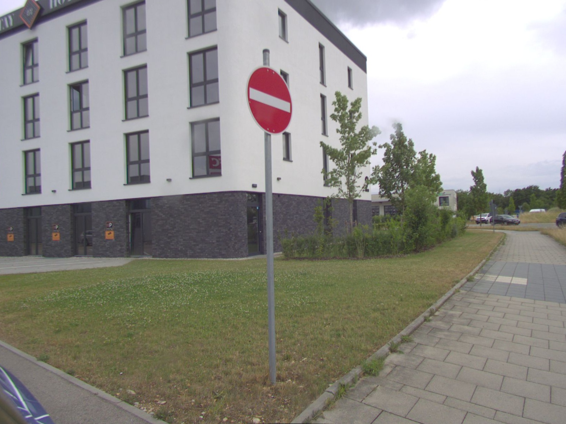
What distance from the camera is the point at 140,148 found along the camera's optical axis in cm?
1803

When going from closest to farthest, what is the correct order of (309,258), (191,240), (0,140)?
(309,258) → (191,240) → (0,140)

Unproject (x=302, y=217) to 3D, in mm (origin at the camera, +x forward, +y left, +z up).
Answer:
(19699, -1082, -275)

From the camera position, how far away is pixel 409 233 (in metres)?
14.8

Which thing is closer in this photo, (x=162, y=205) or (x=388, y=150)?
(x=162, y=205)

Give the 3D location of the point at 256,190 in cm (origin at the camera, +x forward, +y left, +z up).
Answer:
(1644, 120, 99)

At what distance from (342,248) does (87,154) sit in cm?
1534

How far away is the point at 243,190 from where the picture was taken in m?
15.6

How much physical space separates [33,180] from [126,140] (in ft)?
24.5

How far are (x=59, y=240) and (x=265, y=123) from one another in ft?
68.6

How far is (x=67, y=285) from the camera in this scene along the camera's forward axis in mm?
10031

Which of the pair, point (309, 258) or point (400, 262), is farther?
point (309, 258)

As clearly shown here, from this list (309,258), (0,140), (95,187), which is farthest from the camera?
(0,140)

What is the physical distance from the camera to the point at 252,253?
717 inches

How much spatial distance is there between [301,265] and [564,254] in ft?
32.6

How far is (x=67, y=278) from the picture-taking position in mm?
11689

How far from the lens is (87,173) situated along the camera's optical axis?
1978 cm

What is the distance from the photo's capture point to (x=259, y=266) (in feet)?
37.7

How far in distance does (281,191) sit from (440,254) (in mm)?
8254

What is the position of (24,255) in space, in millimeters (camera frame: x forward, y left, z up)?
(21336, 15267, -2533)

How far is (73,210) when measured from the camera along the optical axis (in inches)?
777

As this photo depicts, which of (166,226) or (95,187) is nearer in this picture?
(166,226)

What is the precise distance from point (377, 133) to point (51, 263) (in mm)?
16539
